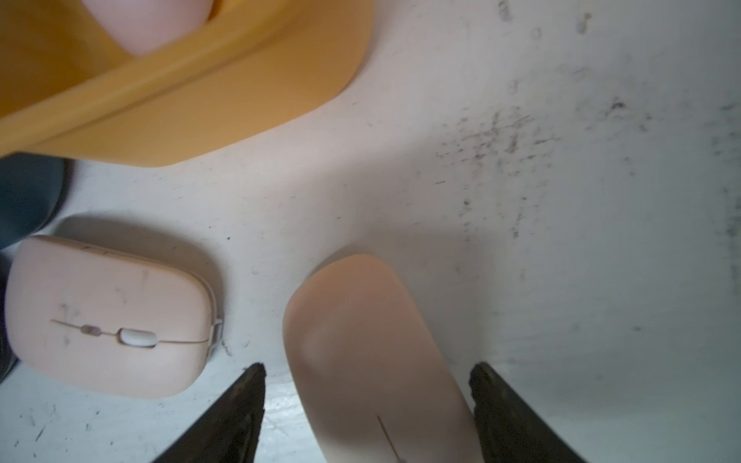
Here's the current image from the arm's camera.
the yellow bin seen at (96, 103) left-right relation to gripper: left
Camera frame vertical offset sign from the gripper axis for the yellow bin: up
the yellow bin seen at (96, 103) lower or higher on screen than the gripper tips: higher
